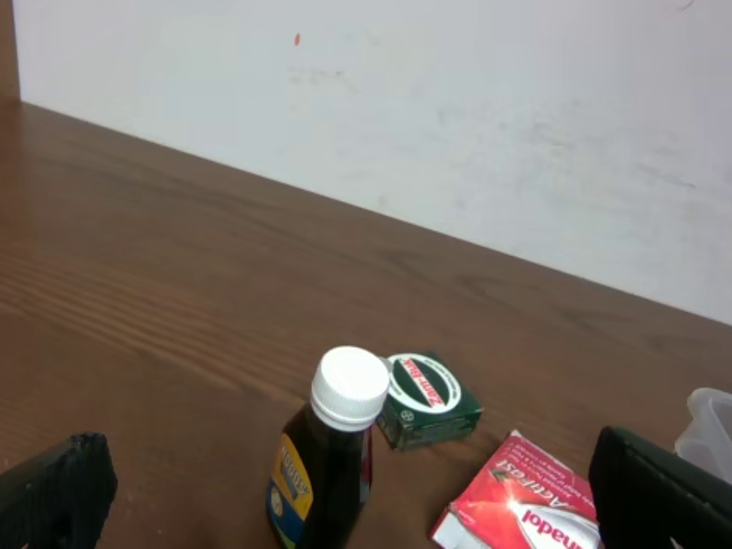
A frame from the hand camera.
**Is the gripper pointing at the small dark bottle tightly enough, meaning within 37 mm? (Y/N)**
N.

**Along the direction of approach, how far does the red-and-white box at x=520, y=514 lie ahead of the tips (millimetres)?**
106

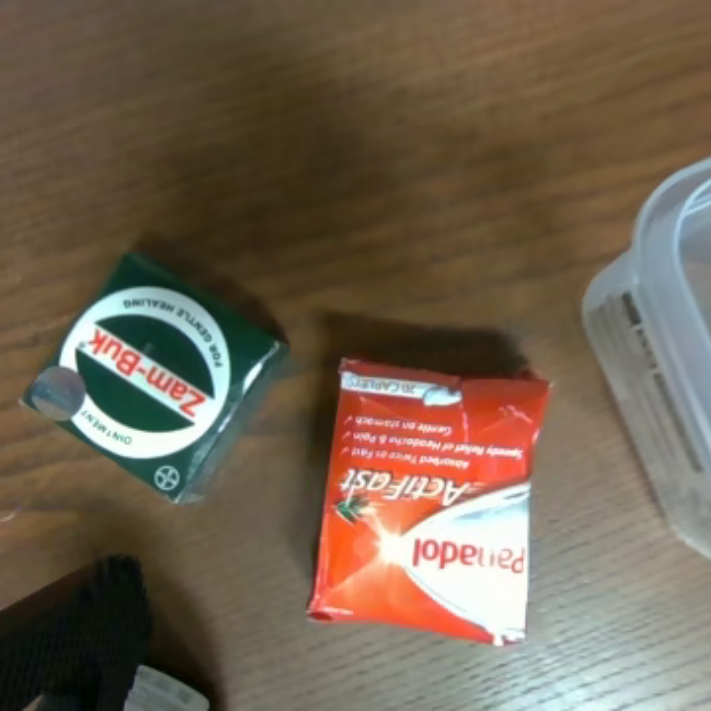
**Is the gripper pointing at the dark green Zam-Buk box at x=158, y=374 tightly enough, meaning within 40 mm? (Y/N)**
N.

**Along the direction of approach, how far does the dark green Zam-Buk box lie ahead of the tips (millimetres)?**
114

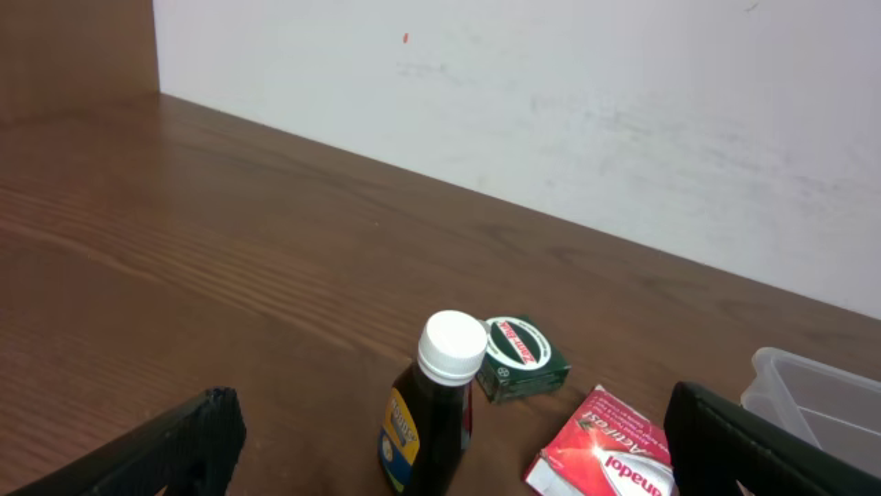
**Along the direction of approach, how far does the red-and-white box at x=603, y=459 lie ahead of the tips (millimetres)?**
106

